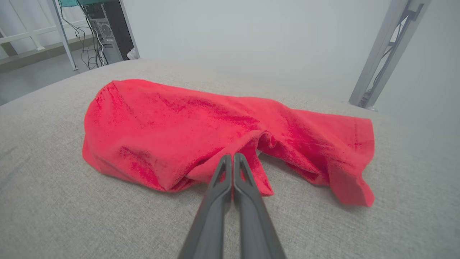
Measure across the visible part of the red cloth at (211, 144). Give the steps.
Physical size: about 26.7 cm
Opposite edges: (84, 125), (364, 167)
Apparent size = sqrt((364 - 84)^2 + (167 - 125)^2) = 283 px
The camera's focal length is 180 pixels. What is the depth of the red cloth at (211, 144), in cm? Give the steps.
Depth = focal length * physical size / apparent size = 180 * 26.7 / 283 = 17.0 cm
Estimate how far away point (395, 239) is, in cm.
12.7
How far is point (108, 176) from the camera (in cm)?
17.9
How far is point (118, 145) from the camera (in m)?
0.154
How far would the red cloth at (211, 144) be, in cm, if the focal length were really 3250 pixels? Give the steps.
Depth = focal length * physical size / apparent size = 3250 * 26.7 / 283 = 306.6 cm
